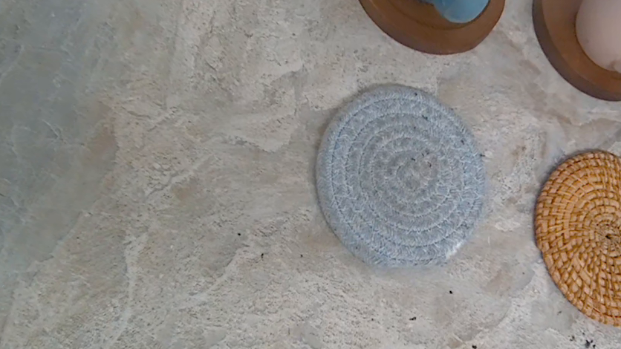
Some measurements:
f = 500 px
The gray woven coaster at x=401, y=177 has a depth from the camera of two hundred ninety-six millimetres.
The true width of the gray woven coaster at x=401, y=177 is one hundred five millimetres.
